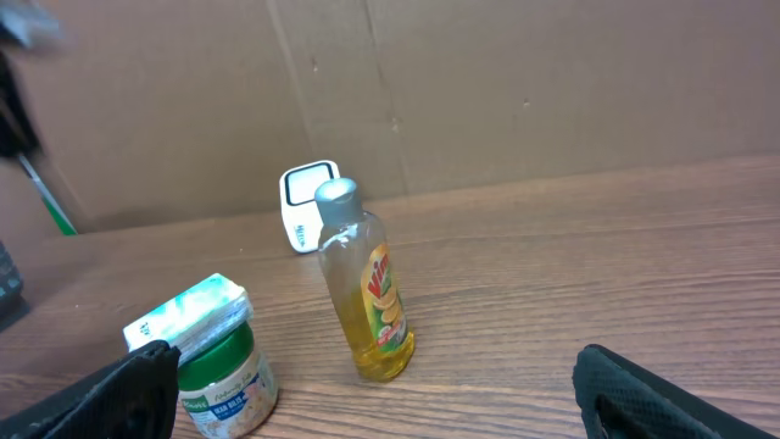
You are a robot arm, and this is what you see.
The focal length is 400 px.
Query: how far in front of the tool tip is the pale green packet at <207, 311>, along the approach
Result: around 5.8 in
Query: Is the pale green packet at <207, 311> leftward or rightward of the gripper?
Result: left
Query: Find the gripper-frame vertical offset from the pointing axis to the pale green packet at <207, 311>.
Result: down by 3.9 in
